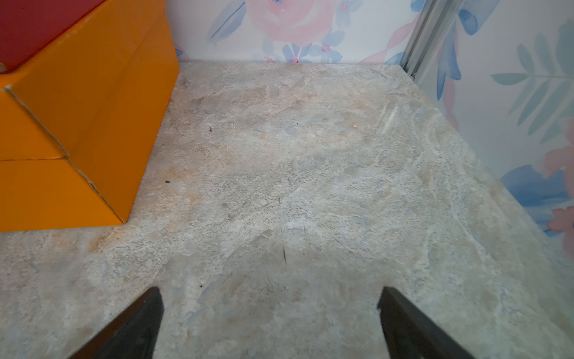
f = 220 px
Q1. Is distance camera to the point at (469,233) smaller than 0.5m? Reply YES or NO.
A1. YES

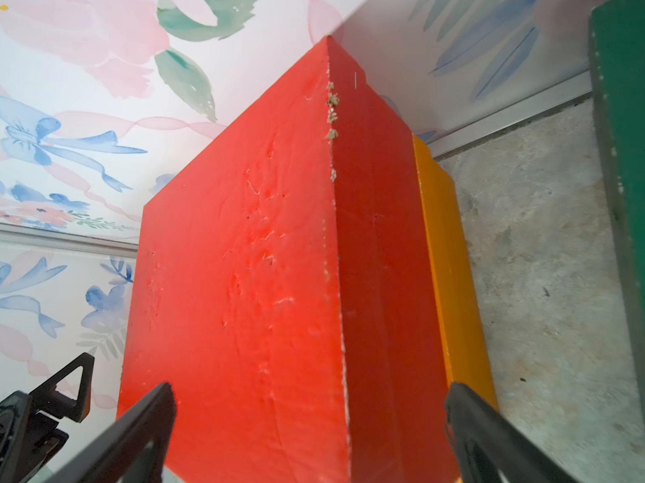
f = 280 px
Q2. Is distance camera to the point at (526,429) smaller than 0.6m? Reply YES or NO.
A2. YES

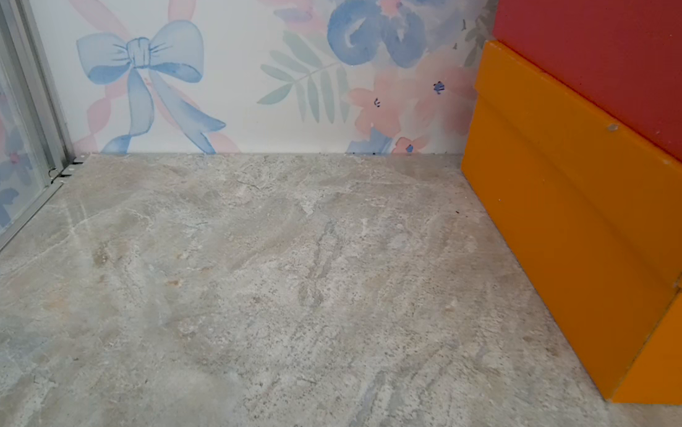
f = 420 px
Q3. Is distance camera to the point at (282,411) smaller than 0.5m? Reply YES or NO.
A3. YES

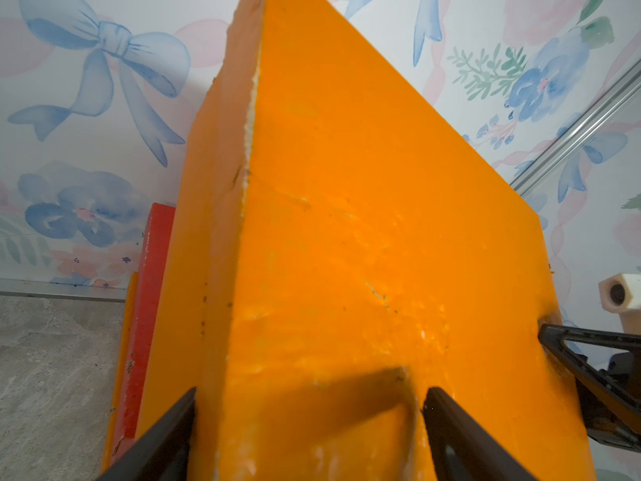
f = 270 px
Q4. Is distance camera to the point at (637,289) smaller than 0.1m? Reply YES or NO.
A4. NO

